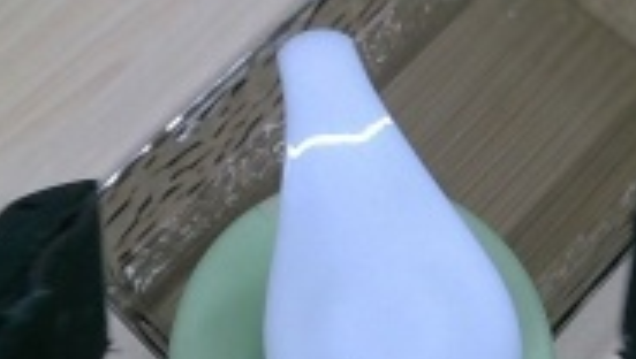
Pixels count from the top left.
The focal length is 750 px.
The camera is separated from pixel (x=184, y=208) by 350 millimeters.
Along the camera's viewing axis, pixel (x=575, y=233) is 347 millimeters out.
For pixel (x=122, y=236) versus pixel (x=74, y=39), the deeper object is pixel (x=74, y=39).
